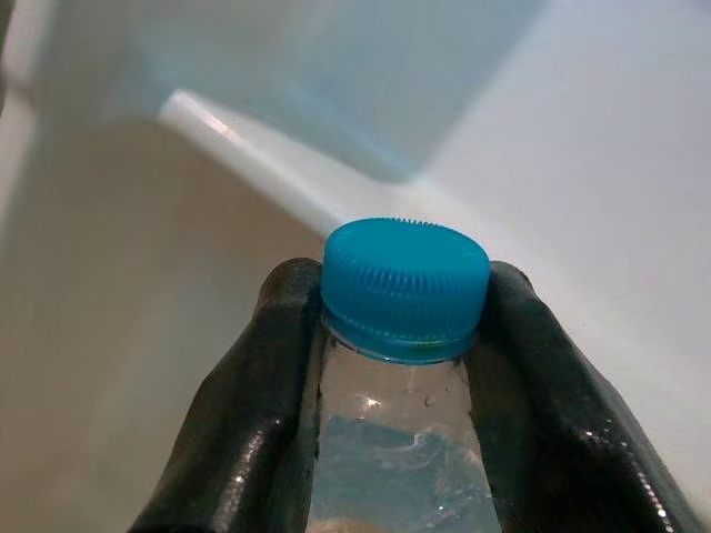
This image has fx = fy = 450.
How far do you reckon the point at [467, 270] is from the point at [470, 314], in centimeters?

0.8 cm

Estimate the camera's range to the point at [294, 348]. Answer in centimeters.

6.6 cm

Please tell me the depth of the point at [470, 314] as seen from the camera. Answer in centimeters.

7.5 cm

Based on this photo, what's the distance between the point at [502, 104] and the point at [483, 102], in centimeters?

0.6 cm

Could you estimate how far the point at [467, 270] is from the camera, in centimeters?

7.3 cm

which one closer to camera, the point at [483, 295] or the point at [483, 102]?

the point at [483, 295]

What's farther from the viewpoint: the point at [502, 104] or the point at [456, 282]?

the point at [502, 104]

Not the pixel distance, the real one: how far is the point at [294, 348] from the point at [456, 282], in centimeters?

2.7 cm

